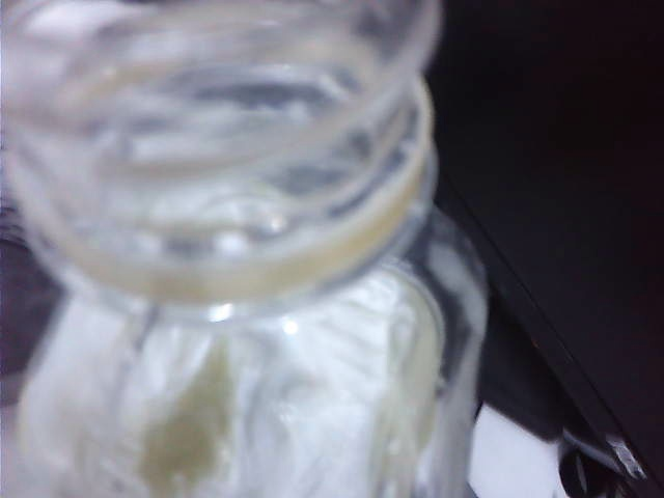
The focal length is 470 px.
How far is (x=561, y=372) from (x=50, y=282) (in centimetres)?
25.7

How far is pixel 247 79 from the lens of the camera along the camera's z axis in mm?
249

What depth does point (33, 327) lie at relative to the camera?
0.19 metres

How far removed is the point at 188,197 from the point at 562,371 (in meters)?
0.22

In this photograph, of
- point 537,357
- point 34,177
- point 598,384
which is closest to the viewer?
point 34,177

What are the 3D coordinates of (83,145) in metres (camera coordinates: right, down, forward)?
(-0.124, -0.050, 0.231)

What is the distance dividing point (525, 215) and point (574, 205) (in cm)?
2.3

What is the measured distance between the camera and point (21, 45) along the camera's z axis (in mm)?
231

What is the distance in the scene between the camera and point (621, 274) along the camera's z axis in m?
0.22

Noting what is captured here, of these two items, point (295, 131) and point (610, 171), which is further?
point (295, 131)

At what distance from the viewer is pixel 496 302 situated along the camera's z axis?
0.32 metres

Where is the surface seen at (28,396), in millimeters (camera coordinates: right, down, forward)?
(-116, 56, 177)

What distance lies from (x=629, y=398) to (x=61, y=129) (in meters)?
0.31

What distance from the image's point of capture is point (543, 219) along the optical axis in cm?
22.9

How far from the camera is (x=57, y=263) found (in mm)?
201

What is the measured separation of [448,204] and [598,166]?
3.00 inches

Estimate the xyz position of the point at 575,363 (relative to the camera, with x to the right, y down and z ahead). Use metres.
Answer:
(0.126, 0.062, 0.252)

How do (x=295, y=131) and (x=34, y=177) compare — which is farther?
(x=295, y=131)

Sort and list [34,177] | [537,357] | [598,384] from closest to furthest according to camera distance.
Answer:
1. [34,177]
2. [598,384]
3. [537,357]

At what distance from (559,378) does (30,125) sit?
30.1cm

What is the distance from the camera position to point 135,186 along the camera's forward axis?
0.752ft

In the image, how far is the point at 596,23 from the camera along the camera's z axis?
0.18 meters

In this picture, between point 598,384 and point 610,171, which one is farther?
point 598,384
